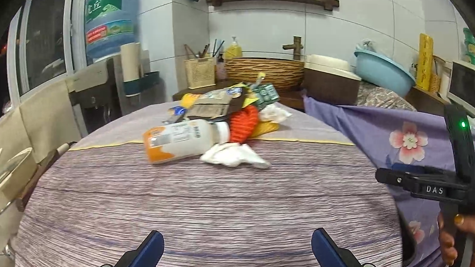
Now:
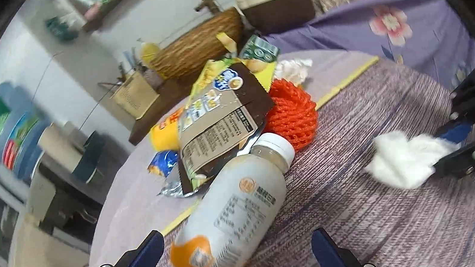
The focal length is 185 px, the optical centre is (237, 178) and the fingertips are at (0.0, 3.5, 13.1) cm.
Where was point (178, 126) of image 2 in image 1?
[197, 98]
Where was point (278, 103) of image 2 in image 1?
[242, 114]
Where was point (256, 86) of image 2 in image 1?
[241, 101]
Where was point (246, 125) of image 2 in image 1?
[221, 112]
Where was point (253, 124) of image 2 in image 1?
[224, 113]
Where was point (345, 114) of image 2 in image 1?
[281, 149]
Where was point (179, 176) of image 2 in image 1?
[179, 119]
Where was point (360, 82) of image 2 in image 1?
[315, 145]
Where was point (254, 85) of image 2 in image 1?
[241, 100]
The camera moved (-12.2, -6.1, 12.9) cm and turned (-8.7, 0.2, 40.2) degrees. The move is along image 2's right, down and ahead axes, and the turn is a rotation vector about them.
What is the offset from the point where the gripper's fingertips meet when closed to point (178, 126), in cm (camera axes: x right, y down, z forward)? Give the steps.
Match in image 1: (197, 98)
Lens distortion: too large to triangulate
Depth by eye ≈ 20.2 cm
Right of the camera ≈ -6.9 cm
Down from the camera ≈ -6.0 cm
Offset = (right, down, depth) − fingertips = (-6.9, -6.0, 20.2) − (0.0, 3.5, 13.1) = (-6.9, -9.5, 7.1) cm
Would the fingertips close on that exact spot? no
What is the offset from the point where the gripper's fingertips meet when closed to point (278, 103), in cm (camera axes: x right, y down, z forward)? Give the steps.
Match in image 1: (242, 114)
Lens distortion: too large to triangulate
Depth by eye ≈ 16.3 cm
Right of the camera ≈ 3.9 cm
Down from the camera ≈ -7.2 cm
Offset = (right, down, depth) − fingertips = (3.9, -7.2, 16.3) − (0.0, 3.5, 13.1) = (3.9, -10.7, 3.2) cm
Would the fingertips close on that exact spot? no
